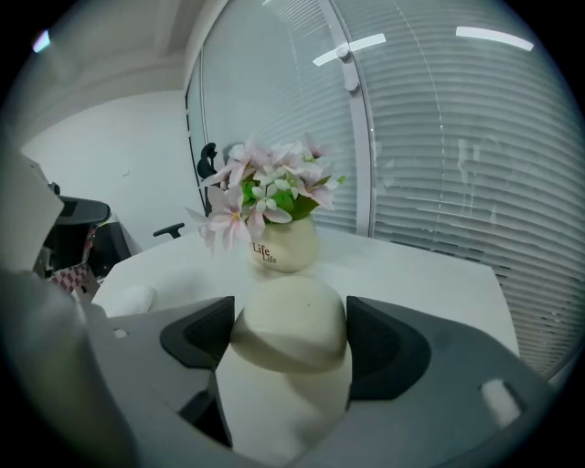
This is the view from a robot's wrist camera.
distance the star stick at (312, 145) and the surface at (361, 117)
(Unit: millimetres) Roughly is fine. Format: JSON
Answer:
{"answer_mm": null}
Which one's further back, the surface at (313, 150) or the surface at (331, 311)? Format: JSON
Answer:
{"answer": "surface at (313, 150)"}
Checking: how far is the bun from my camera right now? (Unit: millimetres) Roughly is fine. Format: JSON
Answer:
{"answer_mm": 65}
Need depth of the surface at (223, 199) from the camera. (Unit: millimetres) Roughly is fine. Format: JSON
Answer:
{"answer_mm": 128}
